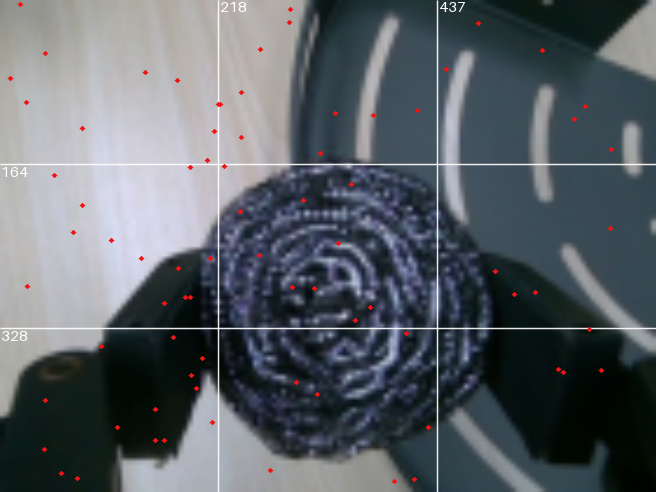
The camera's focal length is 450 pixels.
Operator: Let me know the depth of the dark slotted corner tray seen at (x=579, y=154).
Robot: approximately 20.8 cm
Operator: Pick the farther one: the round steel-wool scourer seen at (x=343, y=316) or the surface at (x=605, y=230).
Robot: the surface at (x=605, y=230)
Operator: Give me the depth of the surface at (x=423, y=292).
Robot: approximately 7.0 cm
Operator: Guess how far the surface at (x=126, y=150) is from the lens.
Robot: approximately 21.4 cm
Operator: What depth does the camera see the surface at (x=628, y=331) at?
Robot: approximately 19.5 cm
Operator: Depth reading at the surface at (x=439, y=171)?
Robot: approximately 20.8 cm
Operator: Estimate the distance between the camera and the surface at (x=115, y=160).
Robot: approximately 21.3 cm
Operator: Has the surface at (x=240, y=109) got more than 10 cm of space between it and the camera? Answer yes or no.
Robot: yes
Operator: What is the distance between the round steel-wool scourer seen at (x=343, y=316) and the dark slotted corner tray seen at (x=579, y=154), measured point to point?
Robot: approximately 18.5 cm
